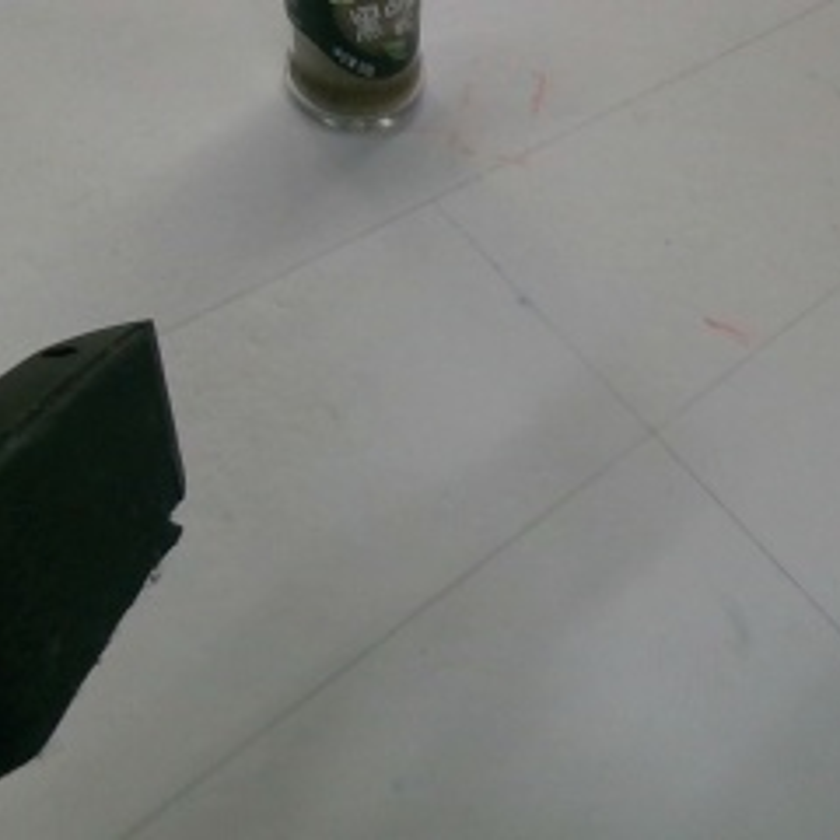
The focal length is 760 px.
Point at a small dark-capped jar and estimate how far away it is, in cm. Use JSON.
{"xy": [351, 57], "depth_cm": 20.6}
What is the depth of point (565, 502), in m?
0.178
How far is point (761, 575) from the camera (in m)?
0.177
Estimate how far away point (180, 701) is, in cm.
14.6
